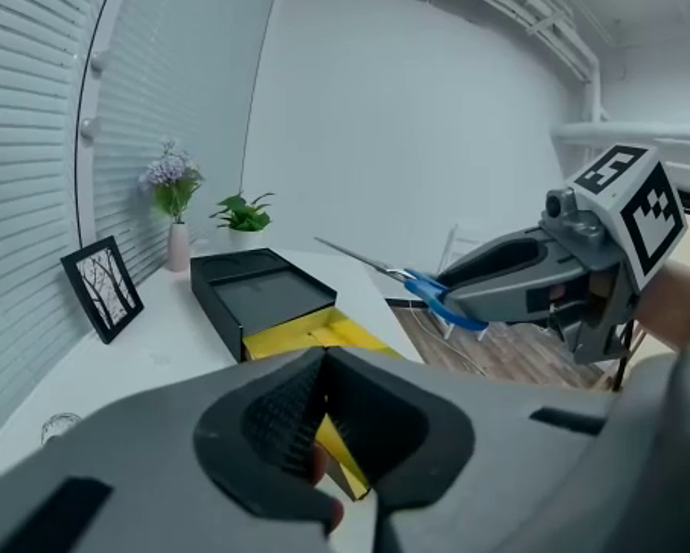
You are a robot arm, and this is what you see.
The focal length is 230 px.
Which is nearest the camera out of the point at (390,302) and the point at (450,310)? the point at (450,310)
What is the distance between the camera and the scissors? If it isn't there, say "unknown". 18.0 centimetres
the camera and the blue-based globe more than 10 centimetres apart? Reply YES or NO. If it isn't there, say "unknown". unknown
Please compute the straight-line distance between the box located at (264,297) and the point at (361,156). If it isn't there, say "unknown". 141.2 centimetres
